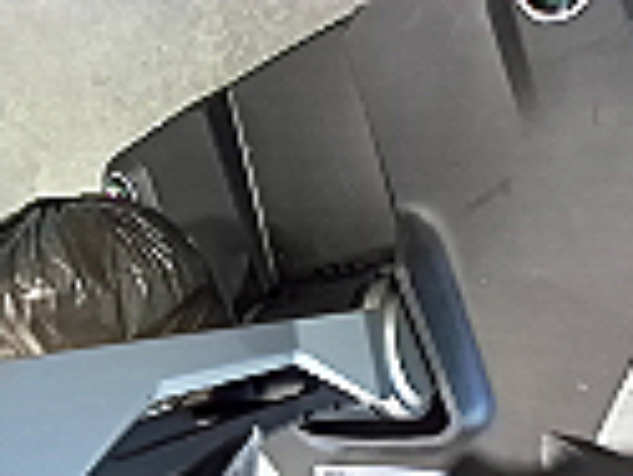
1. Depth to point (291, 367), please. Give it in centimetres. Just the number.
33.8
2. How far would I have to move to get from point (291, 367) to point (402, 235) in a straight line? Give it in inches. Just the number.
6.0
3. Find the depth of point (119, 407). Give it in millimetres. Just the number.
200
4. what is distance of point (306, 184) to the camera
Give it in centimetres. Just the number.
51.6
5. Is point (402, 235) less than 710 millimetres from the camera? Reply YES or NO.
YES
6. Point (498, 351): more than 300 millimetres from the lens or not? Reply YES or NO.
YES
